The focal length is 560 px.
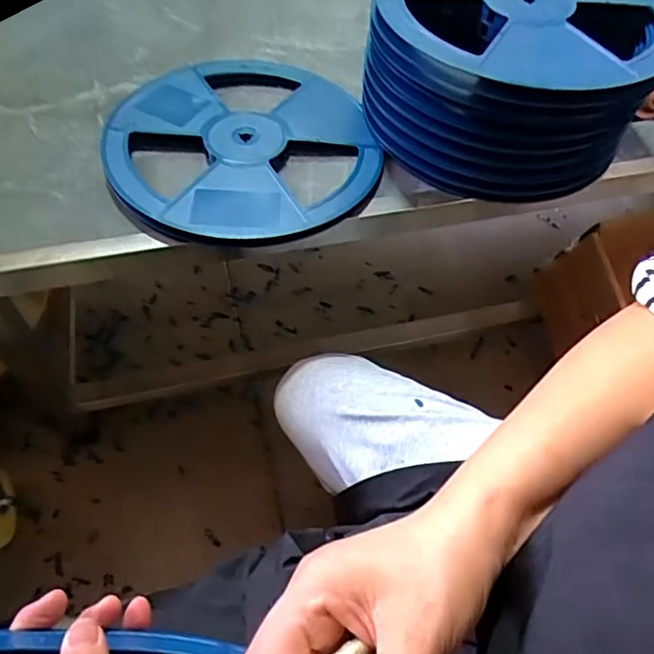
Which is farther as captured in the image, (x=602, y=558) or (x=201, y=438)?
(x=201, y=438)

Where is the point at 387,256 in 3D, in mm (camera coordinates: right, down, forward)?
(118, -139, 1106)

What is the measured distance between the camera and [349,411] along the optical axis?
583 mm

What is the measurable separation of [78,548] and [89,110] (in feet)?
2.019

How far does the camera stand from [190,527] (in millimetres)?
848

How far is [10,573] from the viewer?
31.55 inches

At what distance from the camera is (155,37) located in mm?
827

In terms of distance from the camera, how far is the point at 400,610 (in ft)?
0.721

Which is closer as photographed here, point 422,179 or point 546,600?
point 546,600

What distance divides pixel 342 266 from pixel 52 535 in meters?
0.669

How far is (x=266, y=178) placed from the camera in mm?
621

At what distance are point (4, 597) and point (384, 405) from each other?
62.4cm

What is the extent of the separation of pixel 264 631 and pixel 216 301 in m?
0.900

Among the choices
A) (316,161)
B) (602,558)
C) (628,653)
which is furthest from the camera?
(316,161)

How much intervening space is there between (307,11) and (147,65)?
28.4 cm

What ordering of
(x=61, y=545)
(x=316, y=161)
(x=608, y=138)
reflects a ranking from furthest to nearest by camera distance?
1. (x=61, y=545)
2. (x=316, y=161)
3. (x=608, y=138)

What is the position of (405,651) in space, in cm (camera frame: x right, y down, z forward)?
(2.9, 12.1, 21.0)

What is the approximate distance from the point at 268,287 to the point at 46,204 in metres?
0.513

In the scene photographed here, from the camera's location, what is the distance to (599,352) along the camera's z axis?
32.0 cm

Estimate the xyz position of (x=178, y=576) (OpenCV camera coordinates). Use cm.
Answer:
(-21.4, 36.0, 81.2)

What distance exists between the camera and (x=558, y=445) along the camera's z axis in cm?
27.4

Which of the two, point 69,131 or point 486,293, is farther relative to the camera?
point 486,293

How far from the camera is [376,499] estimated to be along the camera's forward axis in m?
0.508
